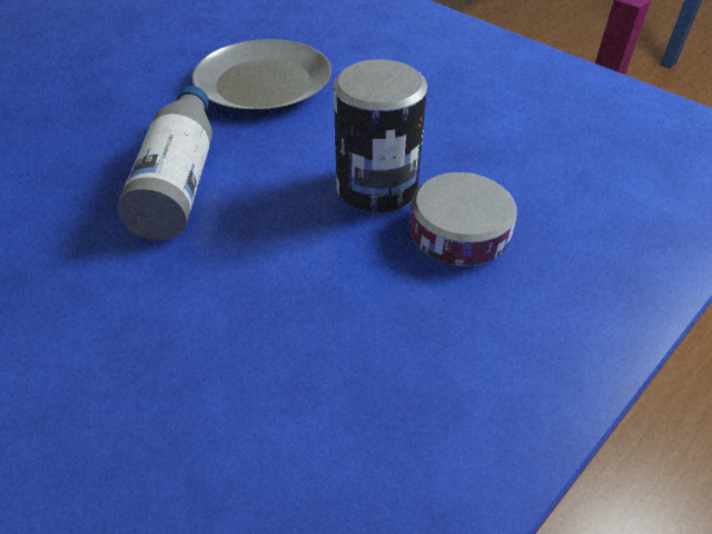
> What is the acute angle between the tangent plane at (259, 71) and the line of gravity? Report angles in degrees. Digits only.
90
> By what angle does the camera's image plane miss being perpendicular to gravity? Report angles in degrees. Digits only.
44
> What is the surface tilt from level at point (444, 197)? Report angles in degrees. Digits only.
0
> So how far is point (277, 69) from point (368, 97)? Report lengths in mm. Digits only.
279
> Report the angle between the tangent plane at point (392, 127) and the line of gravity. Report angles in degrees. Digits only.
0
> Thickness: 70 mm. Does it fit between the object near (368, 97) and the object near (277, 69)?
Yes
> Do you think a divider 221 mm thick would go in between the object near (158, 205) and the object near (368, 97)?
No
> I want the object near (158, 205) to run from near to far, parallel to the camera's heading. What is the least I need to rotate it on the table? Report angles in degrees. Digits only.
1
